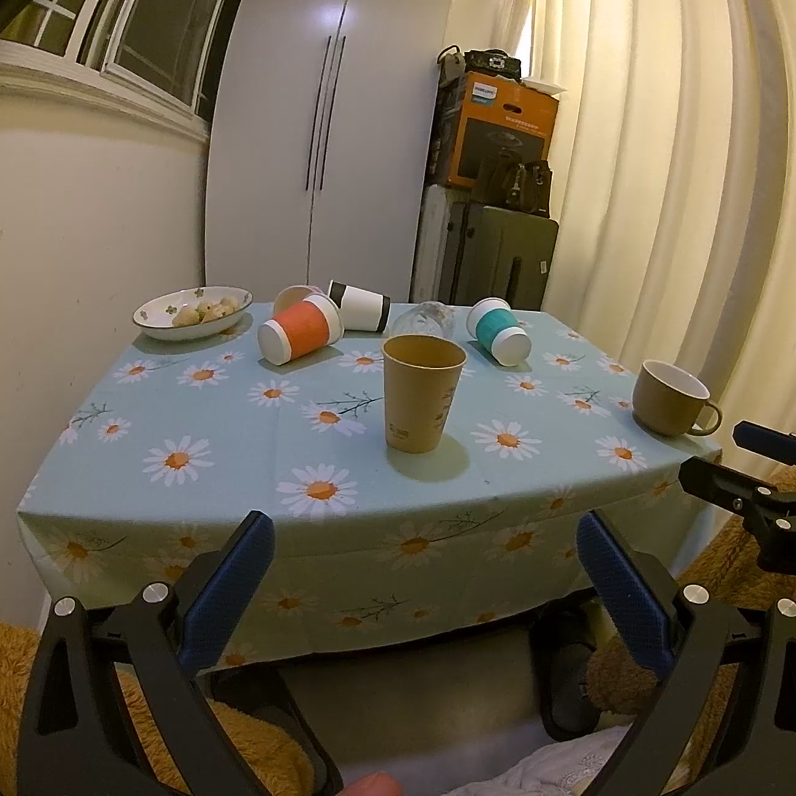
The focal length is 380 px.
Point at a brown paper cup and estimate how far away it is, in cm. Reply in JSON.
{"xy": [422, 401], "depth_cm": 30.2}
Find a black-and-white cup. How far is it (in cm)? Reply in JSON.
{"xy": [360, 304], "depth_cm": 52.6}
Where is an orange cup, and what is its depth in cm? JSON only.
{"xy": [299, 328], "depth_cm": 42.6}
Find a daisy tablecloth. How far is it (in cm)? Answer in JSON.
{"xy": [230, 428], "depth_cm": 32.3}
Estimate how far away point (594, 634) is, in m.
0.529
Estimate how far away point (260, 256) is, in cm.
154.4
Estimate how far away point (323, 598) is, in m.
0.302
